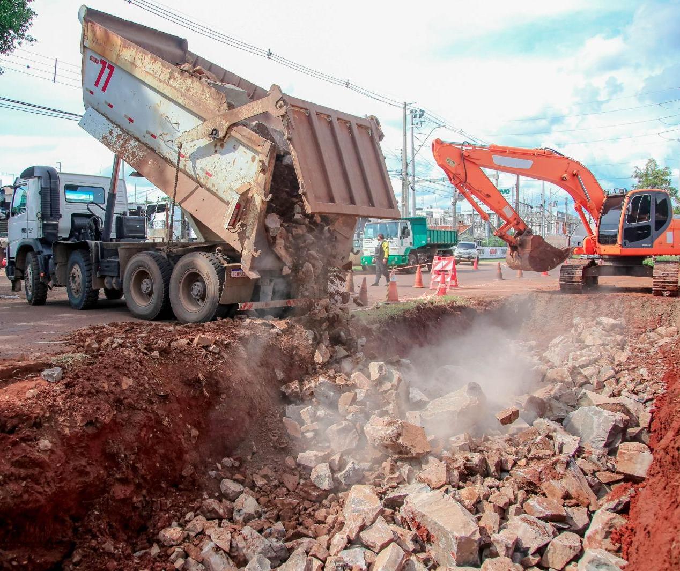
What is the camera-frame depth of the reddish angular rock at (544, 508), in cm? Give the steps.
Opposite edges: (523, 504), (566, 516)
True size parallel to the image plane ≈ 38.3 cm
Size in pixels = √((566 − 523)² + (516 − 504)²) = 45 px
Focal length ≈ 520 px
Distance = focal length × true size ÷ size in pixels = 520 × 38.3 ÷ 45 = 442.6 cm
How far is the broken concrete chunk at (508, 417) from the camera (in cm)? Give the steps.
Opposite edges: (497, 420), (518, 409)
True size parallel to the image plane ≈ 27.0 cm
Size in pixels = √((518 − 497)² + (420 − 409)²) = 24 px
Distance = focal length × true size ÷ size in pixels = 520 × 27.0 ÷ 24 = 585.0 cm
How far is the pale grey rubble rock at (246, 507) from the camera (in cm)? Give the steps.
Opposite edges: (246, 492), (246, 522)
True size parallel to the image plane ≈ 24.1 cm
Size in pixels = 522 − 492 = 30 px
Distance = focal length × true size ÷ size in pixels = 520 × 24.1 ÷ 30 = 417.7 cm
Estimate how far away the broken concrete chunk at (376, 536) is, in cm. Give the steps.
Opposite edges: (363, 545), (389, 525)
True size parallel to the image plane ≈ 24.4 cm
Size in pixels = √((389 − 363)² + (545 − 525)²) = 33 px
Distance = focal length × true size ÷ size in pixels = 520 × 24.4 ÷ 33 = 384.5 cm
